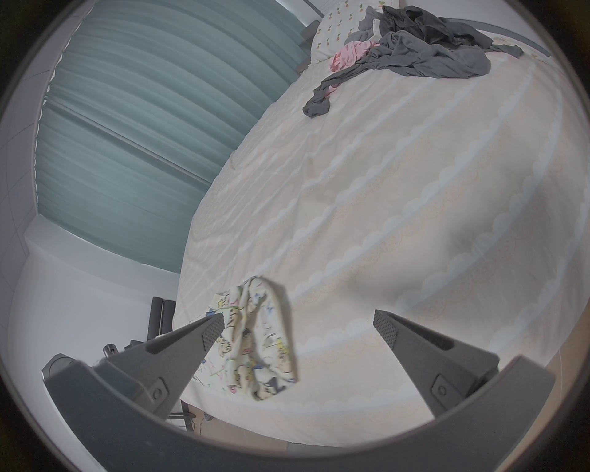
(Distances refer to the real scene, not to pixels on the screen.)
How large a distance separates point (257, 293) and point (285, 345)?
0.097 meters

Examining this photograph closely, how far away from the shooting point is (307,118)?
399mm

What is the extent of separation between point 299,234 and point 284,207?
81 millimetres

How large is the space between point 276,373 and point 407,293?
7.71 inches

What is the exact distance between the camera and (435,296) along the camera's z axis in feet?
0.348

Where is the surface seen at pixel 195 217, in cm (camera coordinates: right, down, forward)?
(-86.5, -16.8, 125.0)

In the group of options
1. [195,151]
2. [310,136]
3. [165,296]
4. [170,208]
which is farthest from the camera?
[165,296]

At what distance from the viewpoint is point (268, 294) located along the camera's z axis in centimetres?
23.7

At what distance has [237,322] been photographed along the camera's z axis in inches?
9.52

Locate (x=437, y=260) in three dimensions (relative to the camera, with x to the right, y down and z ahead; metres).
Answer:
(0.132, 0.022, 0.115)

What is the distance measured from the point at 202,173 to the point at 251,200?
1.299m

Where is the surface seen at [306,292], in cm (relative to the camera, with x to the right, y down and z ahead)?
(1.6, 7.6, 20.7)

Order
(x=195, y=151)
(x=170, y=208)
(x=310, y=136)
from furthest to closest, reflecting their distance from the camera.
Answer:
1. (x=170, y=208)
2. (x=195, y=151)
3. (x=310, y=136)

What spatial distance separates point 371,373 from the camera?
114mm

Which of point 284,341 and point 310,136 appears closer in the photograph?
point 284,341

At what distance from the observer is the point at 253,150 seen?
2.089ft

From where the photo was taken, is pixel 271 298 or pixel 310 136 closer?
pixel 271 298

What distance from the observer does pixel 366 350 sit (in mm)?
129

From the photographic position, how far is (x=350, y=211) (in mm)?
203

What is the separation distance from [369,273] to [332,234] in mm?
73

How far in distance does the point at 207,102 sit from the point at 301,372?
5.443 ft

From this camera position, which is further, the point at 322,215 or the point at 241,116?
the point at 241,116

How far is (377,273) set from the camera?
15.3 cm
